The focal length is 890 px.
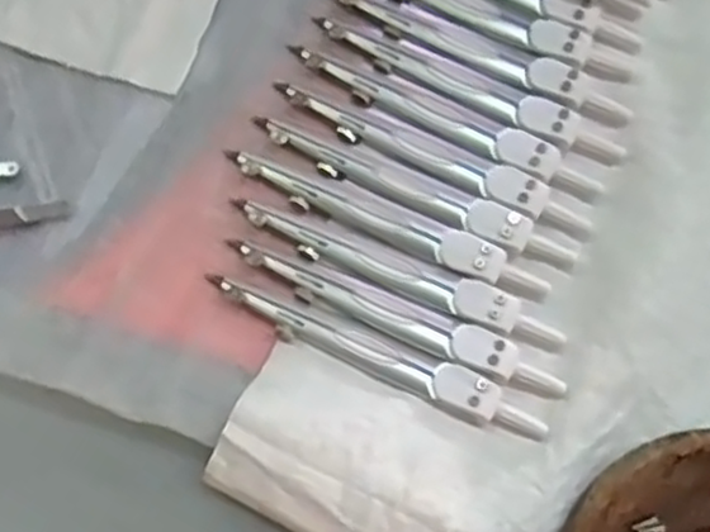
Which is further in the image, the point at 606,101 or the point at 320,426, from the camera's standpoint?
the point at 606,101

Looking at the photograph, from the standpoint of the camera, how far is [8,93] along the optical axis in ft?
1.17

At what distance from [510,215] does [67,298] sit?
0.16m

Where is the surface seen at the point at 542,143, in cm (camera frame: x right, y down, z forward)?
(7.0, -4.6, 32.9)

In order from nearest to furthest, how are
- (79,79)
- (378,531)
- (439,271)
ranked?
(378,531)
(439,271)
(79,79)

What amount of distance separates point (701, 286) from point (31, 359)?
0.776 feet

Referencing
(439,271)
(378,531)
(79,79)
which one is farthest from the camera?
(79,79)

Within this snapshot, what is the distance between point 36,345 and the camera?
0.32 m

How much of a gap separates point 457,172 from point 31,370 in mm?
167

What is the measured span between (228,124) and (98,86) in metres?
0.06

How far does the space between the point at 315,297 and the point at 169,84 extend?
0.10 m

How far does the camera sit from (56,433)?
0.31 meters

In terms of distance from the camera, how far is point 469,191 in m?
0.33

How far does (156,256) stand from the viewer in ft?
1.09

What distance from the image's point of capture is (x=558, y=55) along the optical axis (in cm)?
33.8

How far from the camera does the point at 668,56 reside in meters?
0.34

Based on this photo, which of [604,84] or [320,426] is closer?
[320,426]

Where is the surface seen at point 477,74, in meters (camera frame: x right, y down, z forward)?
(0.048, -0.075, 0.343)

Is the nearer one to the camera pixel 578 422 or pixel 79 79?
pixel 578 422

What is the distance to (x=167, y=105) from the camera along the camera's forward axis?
0.35 metres

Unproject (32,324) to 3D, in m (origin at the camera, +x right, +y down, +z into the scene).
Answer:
(-0.115, 0.021, 0.320)

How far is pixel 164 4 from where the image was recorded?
358mm

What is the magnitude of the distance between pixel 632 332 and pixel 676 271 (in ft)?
0.09
